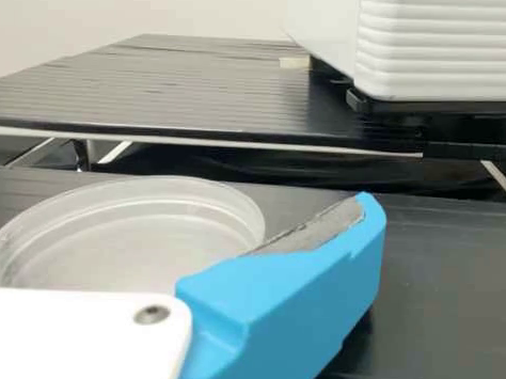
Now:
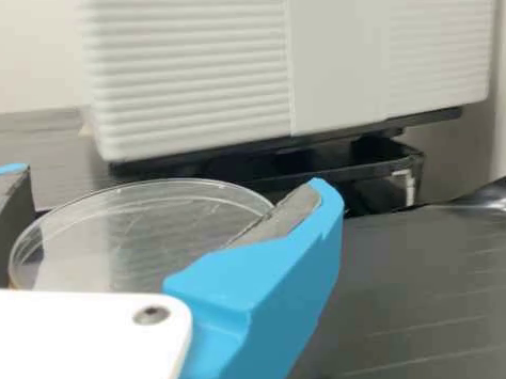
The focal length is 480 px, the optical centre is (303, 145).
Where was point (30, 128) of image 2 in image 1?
[231, 54]
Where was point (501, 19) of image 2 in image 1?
out of view
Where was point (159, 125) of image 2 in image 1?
[438, 67]
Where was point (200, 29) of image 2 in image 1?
out of view
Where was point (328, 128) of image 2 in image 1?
out of view
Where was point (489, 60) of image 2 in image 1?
out of view
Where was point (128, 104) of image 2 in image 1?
[415, 39]
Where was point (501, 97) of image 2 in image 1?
out of view
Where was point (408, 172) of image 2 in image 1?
out of view
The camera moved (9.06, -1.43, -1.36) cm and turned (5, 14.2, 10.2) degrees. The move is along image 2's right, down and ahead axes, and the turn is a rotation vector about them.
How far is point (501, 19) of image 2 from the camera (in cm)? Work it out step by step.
Same point in image 1: out of view, so can't triangulate
Depth ≈ 41.0 cm
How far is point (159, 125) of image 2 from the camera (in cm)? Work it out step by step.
Same point in image 1: (438, 67)
Lens distortion: small
Corrected for the turn = (438, 67) rotated by (-5, -14.2, -10.2) degrees = (304, 100)
Shift in x = 304 - 159 = 145 px
Pixels from centre = 304 - 303 = 1 px
Depth = (focal length · move right - pixels from centre · move ahead) / shift = (480 · 9.06 - 1 · (-1.36)) / 145 = (4348.8 - (-1.36)) / 145 = 4350.16 / 145 = 30.0 cm
